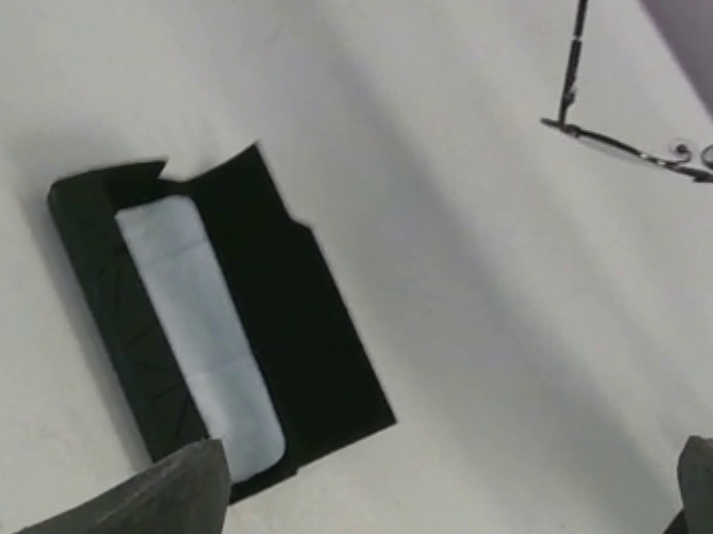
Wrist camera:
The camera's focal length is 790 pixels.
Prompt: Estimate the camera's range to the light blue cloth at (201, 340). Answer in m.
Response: roughly 0.385 meters

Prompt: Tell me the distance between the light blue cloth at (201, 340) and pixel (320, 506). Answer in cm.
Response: roughly 10.0 centimeters

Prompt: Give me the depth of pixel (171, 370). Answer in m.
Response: roughly 0.351 meters

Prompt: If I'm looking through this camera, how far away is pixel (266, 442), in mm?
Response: roughly 379 millimeters

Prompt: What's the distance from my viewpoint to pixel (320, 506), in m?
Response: roughly 0.387 meters

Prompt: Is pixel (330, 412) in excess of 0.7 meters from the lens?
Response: nope

